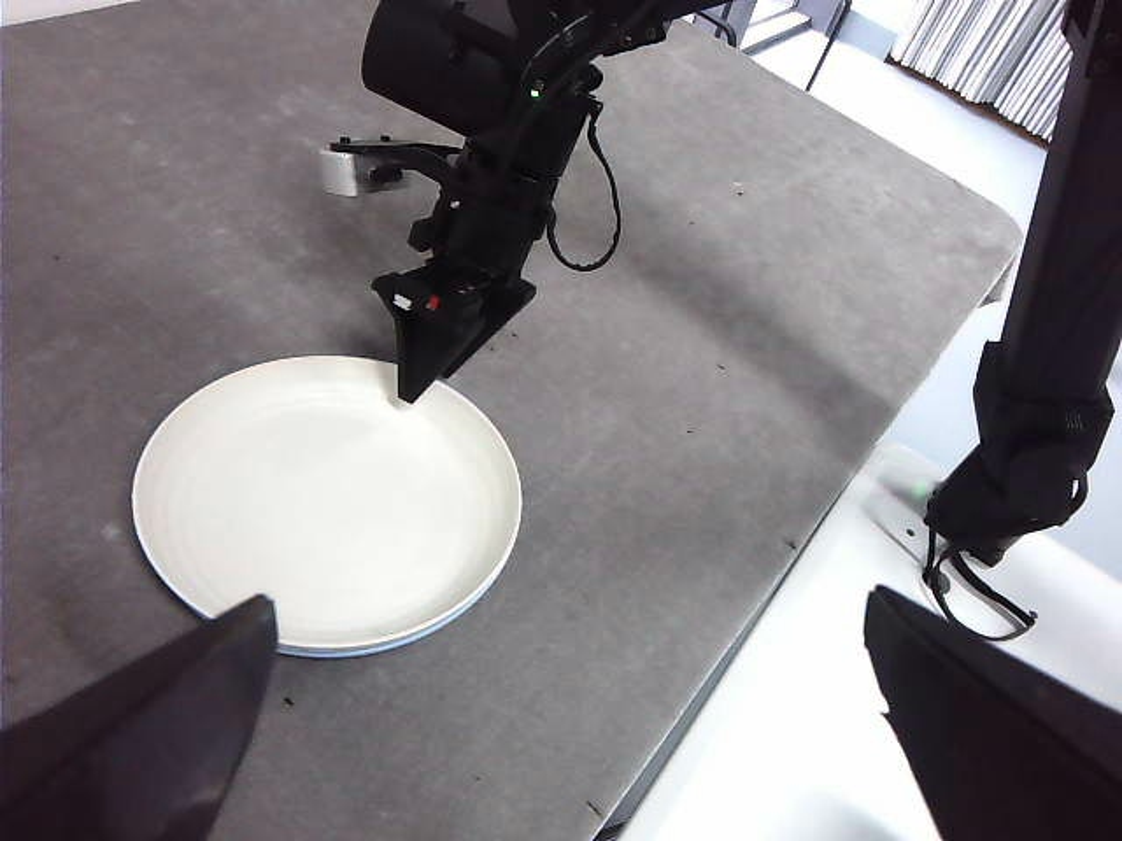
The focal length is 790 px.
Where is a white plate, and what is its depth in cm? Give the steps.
Location: (321, 494)
Edges: (134, 506), (519, 506)
Apparent span = 519 - 134 = 385 px
Actual span: about 20.9 cm
Distance from the camera = focal length * actual span / apparent span = 790 * 20.9 / 385 = 42.9 cm
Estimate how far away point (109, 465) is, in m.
0.450
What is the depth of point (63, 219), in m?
0.559
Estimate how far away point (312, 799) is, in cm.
36.9
